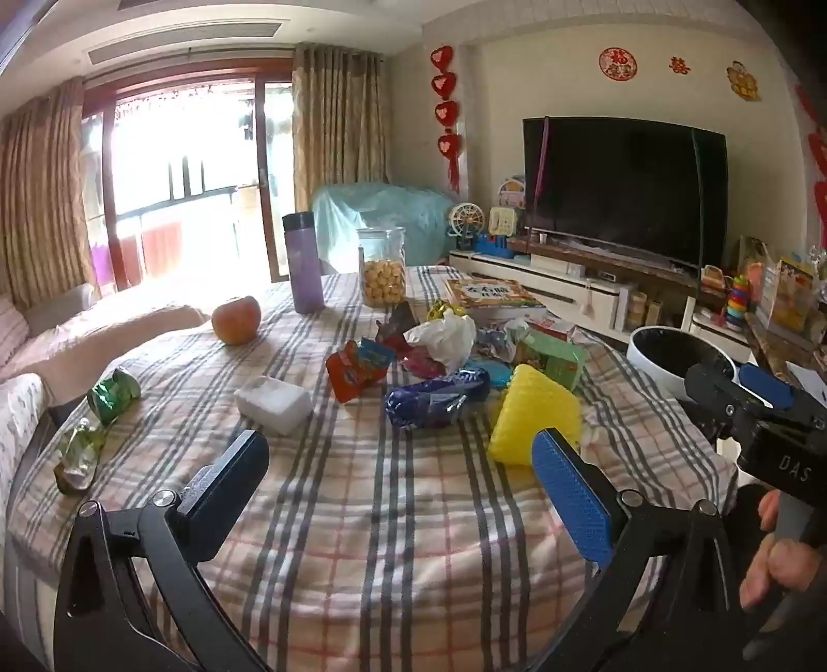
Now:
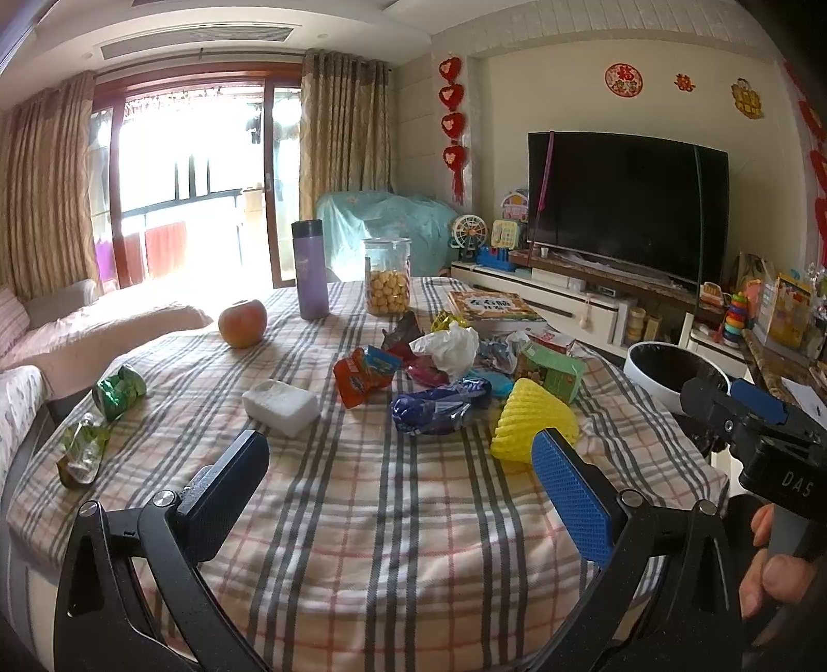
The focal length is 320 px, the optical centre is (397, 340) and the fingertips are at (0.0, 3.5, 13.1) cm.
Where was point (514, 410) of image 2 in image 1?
[514, 403]
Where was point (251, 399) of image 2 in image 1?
[243, 397]
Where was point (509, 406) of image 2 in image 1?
[509, 398]
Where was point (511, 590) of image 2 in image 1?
[512, 591]
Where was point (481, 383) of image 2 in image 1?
[479, 373]
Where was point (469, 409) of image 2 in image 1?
[465, 401]
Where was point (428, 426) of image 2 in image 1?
[424, 419]
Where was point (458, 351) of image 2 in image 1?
[454, 340]
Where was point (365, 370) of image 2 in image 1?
[358, 363]
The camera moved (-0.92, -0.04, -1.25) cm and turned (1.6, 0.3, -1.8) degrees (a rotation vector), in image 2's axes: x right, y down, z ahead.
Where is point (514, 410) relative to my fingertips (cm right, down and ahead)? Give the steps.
In image 1: (514, 403)
Lens distortion: small
Corrected for the turn = (514, 403) rotated by (-1.6, -0.3, 1.8) degrees = (511, 416)
Parallax in y = 416 - 410 = 6 px, too small to triangulate
Depth by eye ≈ 26.5 cm
Right of the camera ≈ 10.3 cm
Down from the camera ≈ 6.2 cm
Offset = (right, down, depth) - fingertips = (10.3, 6.2, 26.5) - (0.0, 3.5, 13.1) = (10.3, 2.7, 13.4) cm
Would closing now pinch that exact spot? no
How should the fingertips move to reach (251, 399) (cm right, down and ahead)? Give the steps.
In image 1: (243, 397)
Lens distortion: too large to triangulate
Depth by eye ≈ 32.1 cm
Right of the camera ≈ -16.0 cm
Down from the camera ≈ 6.5 cm
Offset = (right, down, depth) - fingertips = (-16.0, 6.5, 32.1) - (0.0, 3.5, 13.1) = (-16.0, 3.0, 19.0) cm
Would closing now pinch that exact spot? no
